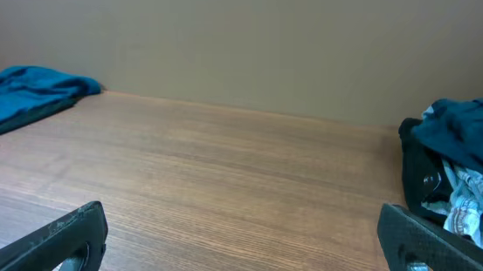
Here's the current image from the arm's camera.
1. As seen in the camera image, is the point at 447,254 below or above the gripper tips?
below
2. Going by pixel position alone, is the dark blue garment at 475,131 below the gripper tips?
no
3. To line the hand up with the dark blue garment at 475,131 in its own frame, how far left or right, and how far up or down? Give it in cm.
right: 26.9cm, down: 8.7cm
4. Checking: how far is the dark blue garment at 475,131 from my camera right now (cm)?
around 33.4cm
